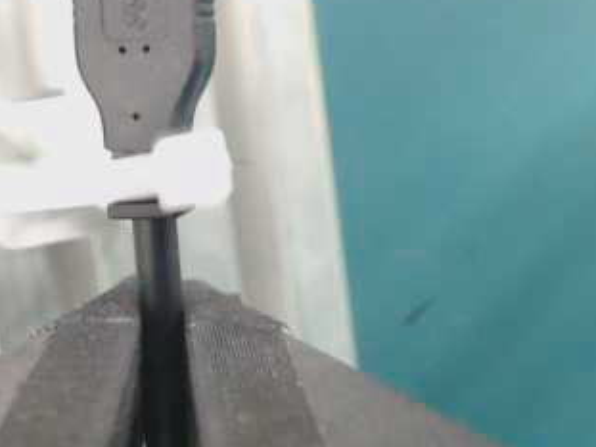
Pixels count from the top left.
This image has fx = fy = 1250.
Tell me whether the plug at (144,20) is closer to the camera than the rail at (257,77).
Yes.
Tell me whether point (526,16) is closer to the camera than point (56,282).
No.
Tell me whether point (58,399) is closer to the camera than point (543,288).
Yes.
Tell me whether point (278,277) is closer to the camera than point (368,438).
No.
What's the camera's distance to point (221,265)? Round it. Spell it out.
Twenty centimetres.
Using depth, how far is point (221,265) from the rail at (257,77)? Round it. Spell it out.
Three centimetres.
